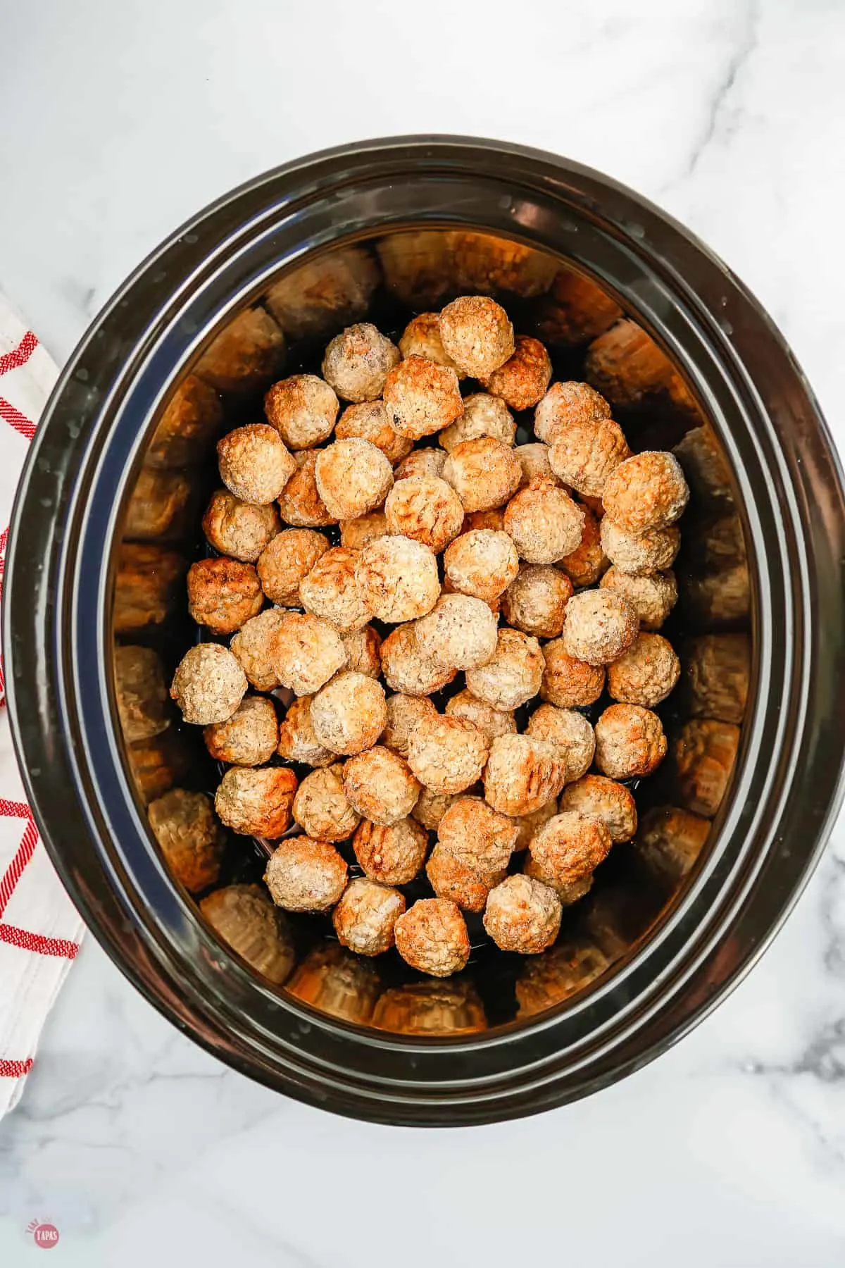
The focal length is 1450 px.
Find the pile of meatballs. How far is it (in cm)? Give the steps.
Location: (429, 625)
Opposite edges: (420, 970), (455, 301)
Span in pixels = √((455 - 420)² + (970 - 301)²) = 670 px
Real span ≈ 23.5 cm
Distance from the camera = focal length × real span / span in pixels = 1450 × 23.5 / 670 = 50.9 cm
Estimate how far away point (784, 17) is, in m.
0.547
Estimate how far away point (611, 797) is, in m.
0.507
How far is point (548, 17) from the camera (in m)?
0.552
